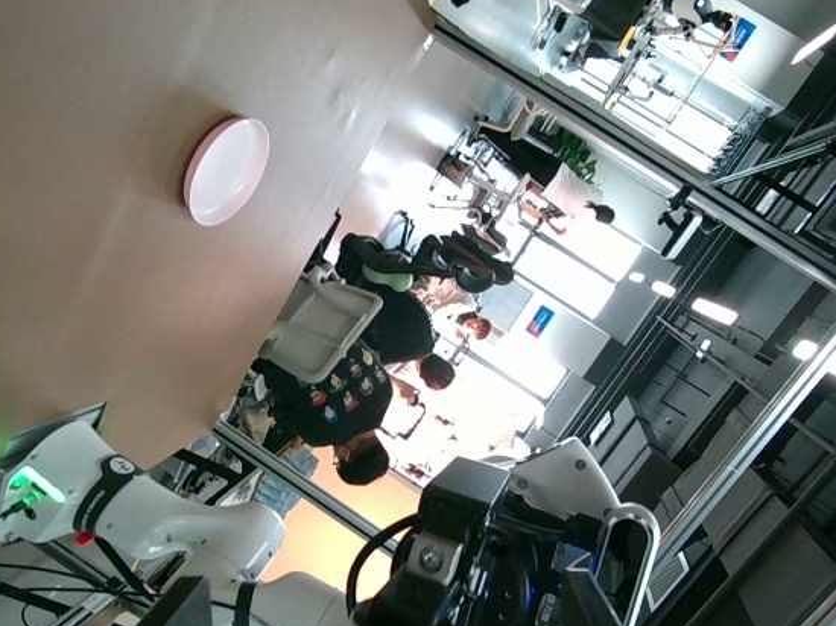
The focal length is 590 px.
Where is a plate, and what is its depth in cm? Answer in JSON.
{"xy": [228, 163], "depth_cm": 91.1}
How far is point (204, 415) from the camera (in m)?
1.524
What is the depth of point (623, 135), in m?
1.301
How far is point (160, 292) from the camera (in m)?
0.980
